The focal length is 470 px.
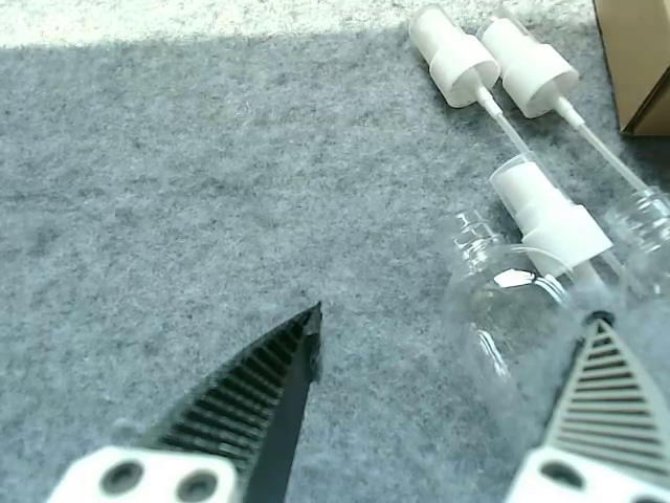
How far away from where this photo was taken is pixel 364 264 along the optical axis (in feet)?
0.651

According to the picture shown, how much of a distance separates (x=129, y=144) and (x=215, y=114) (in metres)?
0.044

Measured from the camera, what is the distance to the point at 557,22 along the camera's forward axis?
238 mm

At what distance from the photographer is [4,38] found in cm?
26.2

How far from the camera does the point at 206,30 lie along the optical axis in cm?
25.0

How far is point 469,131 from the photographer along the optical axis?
216 millimetres

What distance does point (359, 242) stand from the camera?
0.663 feet

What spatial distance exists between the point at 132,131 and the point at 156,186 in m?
0.035

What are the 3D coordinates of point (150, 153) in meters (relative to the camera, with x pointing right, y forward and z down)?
(-0.089, 0.229, -0.047)

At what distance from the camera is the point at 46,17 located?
26.5 cm

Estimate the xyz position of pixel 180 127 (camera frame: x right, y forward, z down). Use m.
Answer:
(-0.075, 0.232, -0.060)

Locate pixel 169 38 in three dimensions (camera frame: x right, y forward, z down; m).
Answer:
(-0.088, 0.251, -0.112)

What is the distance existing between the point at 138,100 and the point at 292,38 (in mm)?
84

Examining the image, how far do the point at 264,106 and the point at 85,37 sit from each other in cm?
11.4

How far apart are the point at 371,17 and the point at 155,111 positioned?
4.68 inches

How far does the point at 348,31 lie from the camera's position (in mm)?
241

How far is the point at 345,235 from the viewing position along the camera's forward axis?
204 mm
